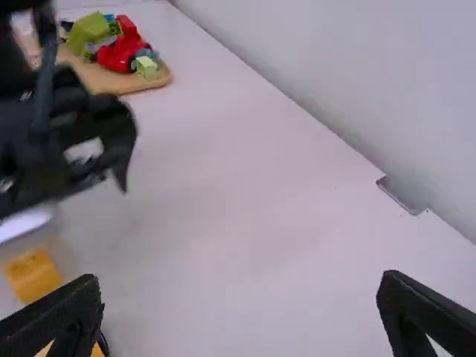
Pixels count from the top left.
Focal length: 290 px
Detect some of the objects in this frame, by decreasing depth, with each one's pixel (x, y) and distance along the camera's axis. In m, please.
- green toy block: [114, 27], 0.531 m
- green toy block: [94, 27], 0.481 m
- red toy car: [120, 56], 0.479 m
- green toy block: [146, 67], 0.464 m
- orange block: [32, 276], 0.240 m

